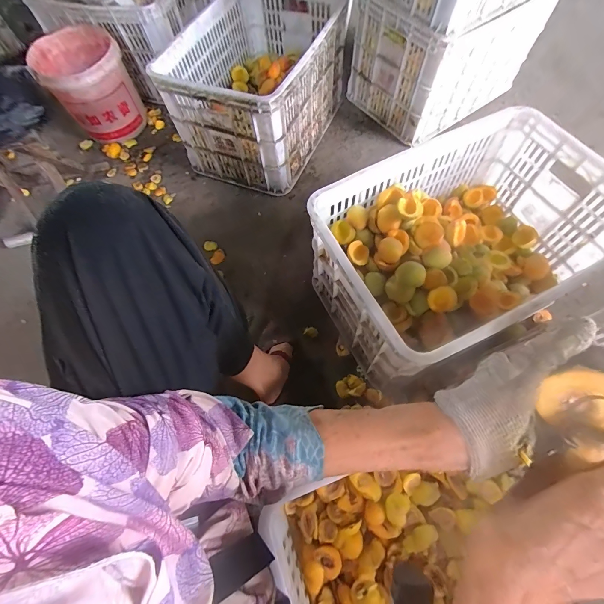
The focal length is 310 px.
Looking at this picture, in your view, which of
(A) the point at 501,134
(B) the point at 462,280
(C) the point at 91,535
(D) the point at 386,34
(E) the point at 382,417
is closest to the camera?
(C) the point at 91,535

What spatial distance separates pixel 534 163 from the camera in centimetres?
63.1

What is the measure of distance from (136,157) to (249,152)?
466 millimetres

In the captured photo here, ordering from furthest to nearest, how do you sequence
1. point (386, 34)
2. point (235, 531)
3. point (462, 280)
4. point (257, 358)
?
1. point (386, 34)
2. point (462, 280)
3. point (257, 358)
4. point (235, 531)

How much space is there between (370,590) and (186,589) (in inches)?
11.07

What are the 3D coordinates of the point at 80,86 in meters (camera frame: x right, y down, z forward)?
(-0.628, -0.611, 0.869)

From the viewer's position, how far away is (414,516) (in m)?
0.408

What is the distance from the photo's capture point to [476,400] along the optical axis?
227mm

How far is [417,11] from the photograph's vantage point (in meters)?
0.718

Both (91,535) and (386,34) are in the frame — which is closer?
(91,535)

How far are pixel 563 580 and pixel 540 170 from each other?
0.697 meters

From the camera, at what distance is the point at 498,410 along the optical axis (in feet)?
0.724

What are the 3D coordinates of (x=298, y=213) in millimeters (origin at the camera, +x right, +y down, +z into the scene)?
(-10, -289, 997)

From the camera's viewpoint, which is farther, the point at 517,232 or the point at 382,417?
the point at 517,232

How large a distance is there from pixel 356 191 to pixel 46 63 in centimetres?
102.7

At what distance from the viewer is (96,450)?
0.189 m

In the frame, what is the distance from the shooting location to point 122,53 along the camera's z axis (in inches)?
36.86

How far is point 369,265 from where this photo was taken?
61.2 centimetres

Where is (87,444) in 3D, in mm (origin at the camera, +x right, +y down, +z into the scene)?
(-130, 87, 186)

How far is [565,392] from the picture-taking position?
0.736 ft

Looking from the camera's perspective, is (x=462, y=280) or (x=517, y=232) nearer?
(x=462, y=280)

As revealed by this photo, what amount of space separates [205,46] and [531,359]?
1.130m

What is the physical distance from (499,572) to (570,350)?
158 mm
